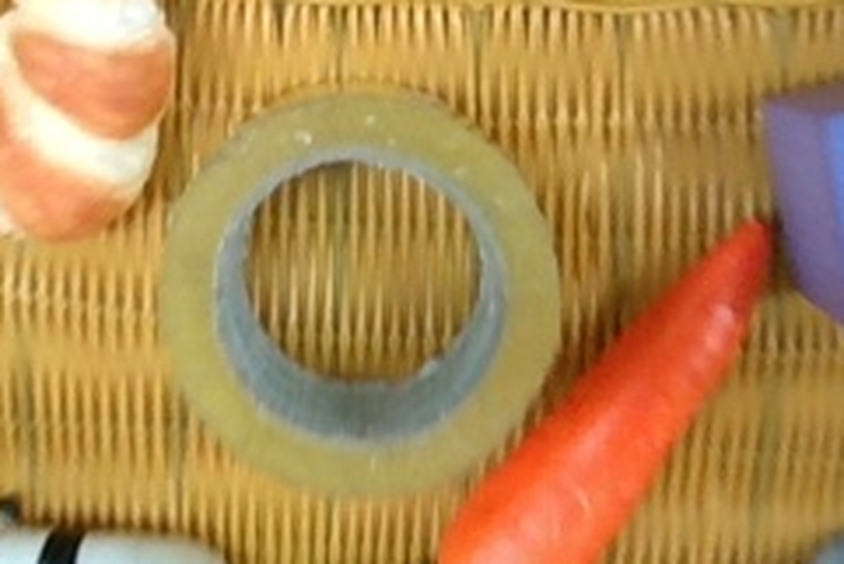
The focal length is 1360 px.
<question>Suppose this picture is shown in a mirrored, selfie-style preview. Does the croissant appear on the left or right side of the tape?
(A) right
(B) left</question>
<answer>A</answer>
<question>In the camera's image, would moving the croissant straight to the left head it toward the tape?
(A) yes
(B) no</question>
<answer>B</answer>
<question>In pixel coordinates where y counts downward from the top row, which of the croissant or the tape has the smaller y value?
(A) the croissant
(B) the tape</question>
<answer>A</answer>
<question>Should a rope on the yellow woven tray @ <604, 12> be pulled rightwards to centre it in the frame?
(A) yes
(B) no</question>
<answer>B</answer>
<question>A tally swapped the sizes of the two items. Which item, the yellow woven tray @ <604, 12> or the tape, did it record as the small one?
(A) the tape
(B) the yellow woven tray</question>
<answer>B</answer>
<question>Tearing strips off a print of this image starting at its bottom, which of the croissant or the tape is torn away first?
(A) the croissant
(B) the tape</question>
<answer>B</answer>
